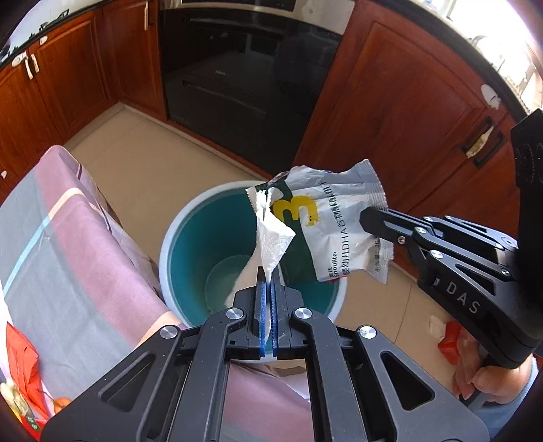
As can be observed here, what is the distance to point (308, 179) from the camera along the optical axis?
0.533ft

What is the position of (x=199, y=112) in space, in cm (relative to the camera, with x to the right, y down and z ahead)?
(-24.3, -39.8, 66.6)

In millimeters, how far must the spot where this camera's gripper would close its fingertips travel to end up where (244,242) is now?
300

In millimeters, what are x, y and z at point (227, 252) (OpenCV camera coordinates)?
(-83, 69, 446)

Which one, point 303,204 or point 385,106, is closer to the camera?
point 303,204

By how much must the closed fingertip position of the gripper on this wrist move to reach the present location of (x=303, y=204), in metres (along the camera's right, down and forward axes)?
(0.032, -0.048, 0.040)

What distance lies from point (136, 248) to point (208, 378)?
14.89 inches

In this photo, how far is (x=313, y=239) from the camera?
170 mm

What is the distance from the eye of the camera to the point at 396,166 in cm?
42.6

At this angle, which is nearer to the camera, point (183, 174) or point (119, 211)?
point (119, 211)

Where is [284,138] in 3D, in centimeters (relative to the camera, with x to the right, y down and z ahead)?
(5.6, -23.7, 56.6)

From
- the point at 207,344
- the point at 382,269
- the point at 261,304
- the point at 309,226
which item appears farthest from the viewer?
the point at 309,226

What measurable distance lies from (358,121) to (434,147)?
0.628 feet

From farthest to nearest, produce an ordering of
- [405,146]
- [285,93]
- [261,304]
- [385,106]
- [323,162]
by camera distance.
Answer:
[323,162], [285,93], [405,146], [385,106], [261,304]

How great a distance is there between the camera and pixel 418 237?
0.309 feet

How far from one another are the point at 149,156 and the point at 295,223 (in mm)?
889

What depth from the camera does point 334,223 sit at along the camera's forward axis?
0.156 m

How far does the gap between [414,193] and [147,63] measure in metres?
1.027

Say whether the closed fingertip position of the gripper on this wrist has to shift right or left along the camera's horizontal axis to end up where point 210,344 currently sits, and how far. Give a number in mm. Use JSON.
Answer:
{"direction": "left", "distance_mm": 18}

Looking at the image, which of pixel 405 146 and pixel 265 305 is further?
pixel 405 146

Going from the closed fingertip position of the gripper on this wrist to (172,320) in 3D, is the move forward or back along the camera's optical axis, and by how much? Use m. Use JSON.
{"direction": "forward", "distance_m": 0.021}

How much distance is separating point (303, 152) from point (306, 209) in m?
0.445

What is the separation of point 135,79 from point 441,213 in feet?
4.185

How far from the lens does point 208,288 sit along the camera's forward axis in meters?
0.444

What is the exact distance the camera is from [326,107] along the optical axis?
421mm

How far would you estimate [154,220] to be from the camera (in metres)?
0.688

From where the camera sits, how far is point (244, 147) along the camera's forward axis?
0.689m
